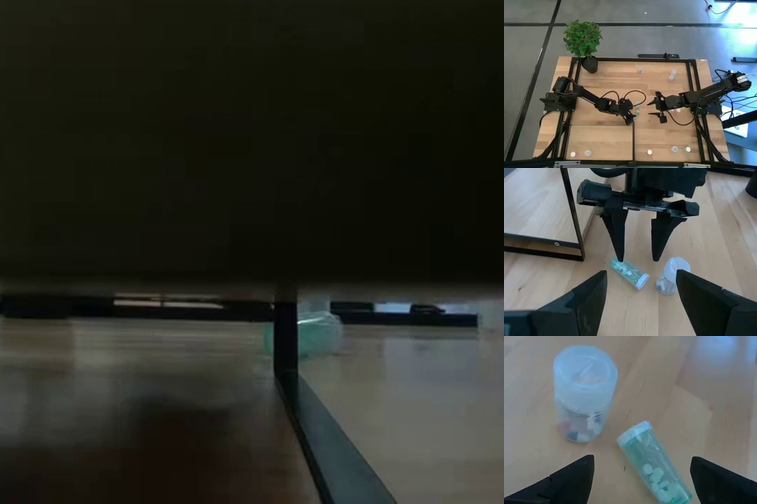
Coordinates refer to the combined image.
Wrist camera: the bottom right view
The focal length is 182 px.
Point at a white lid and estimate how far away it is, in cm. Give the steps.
Pixel: (583, 392)
Edge pixels: (585, 345), (585, 413)
Apparent span = 413 - 345 = 68 px
Real span ~ 3.5 cm
Distance from the camera = focal length * real span / apparent span = 182 * 3.5 / 68 = 9.4 cm
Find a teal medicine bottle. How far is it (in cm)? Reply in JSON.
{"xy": [654, 473], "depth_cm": 12.9}
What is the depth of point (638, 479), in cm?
13.8
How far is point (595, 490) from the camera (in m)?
0.126
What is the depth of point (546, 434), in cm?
13.3
